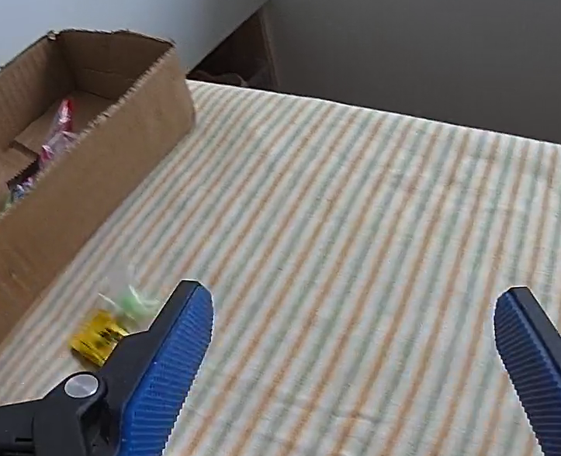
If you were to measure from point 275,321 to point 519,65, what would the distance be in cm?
60.1

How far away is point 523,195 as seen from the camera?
0.24 m

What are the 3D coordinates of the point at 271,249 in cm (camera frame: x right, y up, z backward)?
(-0.5, -1.1, -25.2)

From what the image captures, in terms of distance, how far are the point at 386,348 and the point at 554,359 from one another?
13.1cm

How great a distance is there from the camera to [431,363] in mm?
196

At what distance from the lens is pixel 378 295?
22.3cm

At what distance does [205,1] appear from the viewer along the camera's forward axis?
2.009 ft

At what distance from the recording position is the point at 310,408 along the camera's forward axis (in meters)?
0.20

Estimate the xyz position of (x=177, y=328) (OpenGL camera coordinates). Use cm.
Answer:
(-2.2, -2.2, -10.0)

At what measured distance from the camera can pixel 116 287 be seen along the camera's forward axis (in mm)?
253

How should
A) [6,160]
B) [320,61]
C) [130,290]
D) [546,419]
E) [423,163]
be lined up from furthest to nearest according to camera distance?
[320,61]
[6,160]
[423,163]
[130,290]
[546,419]

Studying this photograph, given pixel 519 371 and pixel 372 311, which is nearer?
pixel 519 371

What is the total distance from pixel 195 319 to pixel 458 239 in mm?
165

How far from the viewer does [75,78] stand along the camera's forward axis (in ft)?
1.26

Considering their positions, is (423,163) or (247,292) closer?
(247,292)

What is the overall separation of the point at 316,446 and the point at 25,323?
0.17 metres

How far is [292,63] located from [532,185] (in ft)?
2.17

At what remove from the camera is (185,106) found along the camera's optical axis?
1.032 feet

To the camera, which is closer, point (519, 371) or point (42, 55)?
point (519, 371)

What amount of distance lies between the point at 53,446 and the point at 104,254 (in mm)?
216

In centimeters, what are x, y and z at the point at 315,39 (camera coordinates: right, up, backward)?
(5.4, 31.8, -76.3)

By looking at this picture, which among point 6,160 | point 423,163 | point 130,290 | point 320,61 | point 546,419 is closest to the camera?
point 546,419

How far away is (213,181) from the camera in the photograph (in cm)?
29.1
